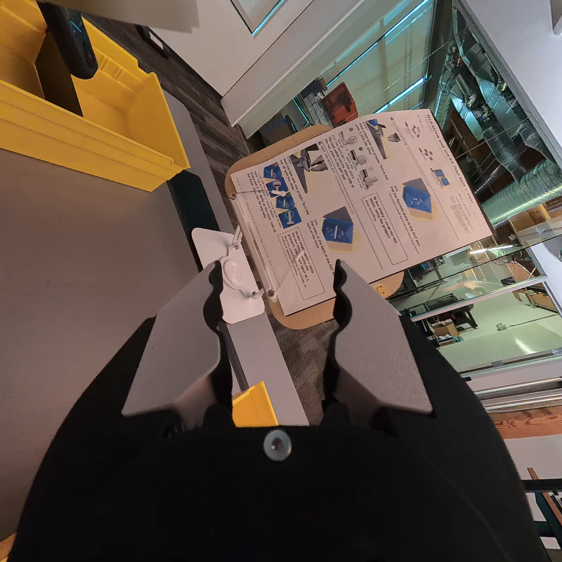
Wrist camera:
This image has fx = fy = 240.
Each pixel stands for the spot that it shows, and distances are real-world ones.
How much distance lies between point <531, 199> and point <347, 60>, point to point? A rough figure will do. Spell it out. three hundred nineteen centimetres
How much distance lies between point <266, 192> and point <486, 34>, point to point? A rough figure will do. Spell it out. three hundred two centimetres
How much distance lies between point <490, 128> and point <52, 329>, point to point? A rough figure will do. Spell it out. four hundred seventy-seven centimetres
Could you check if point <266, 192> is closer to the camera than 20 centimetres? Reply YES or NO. NO
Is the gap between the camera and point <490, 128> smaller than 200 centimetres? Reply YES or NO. NO
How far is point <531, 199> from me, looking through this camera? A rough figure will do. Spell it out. three hundred eighteen centimetres
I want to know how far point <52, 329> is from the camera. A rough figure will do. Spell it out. twenty-six centimetres
